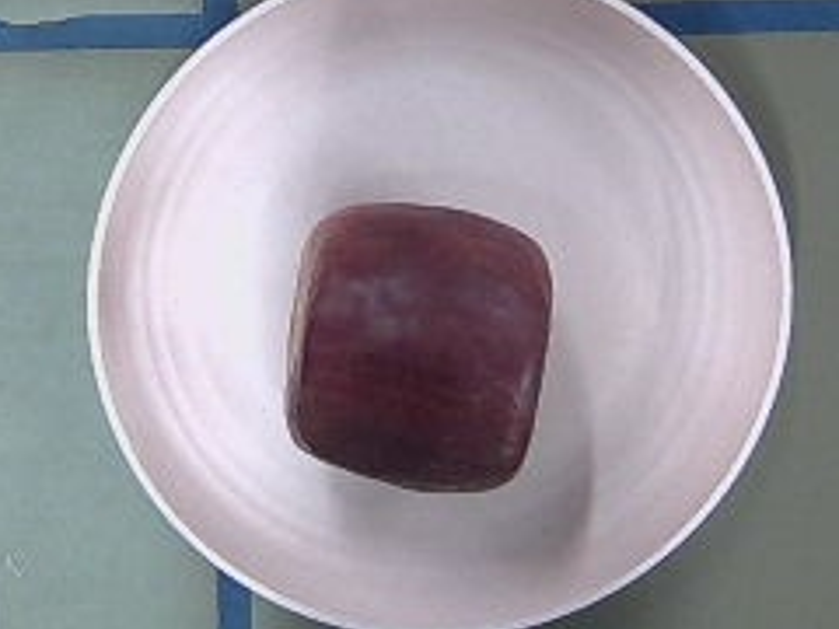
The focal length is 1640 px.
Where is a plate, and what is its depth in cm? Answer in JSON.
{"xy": [508, 92], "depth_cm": 46.5}
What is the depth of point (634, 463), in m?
0.477
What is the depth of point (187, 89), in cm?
44.1
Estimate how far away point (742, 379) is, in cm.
46.3
